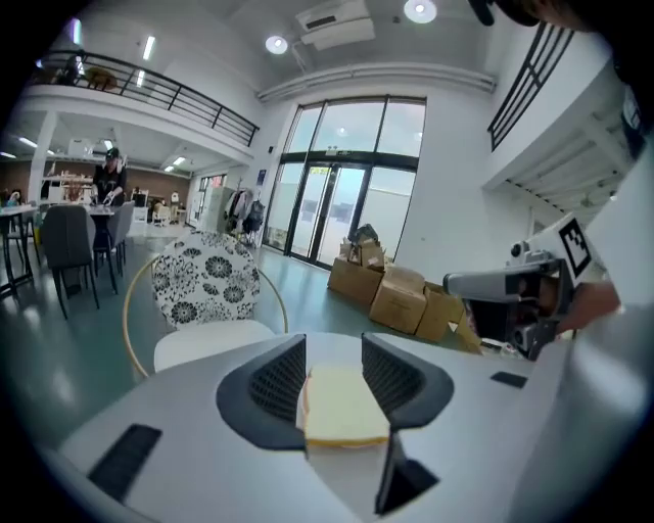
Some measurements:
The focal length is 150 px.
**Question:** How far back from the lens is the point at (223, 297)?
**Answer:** About 52.7 cm

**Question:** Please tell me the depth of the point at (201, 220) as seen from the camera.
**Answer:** About 409.6 cm

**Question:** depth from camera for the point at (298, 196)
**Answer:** About 360.4 cm

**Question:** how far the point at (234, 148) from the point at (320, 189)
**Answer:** About 281.1 cm

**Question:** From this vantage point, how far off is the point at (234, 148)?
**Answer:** About 331.2 cm

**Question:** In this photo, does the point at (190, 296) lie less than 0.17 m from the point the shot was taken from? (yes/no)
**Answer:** No

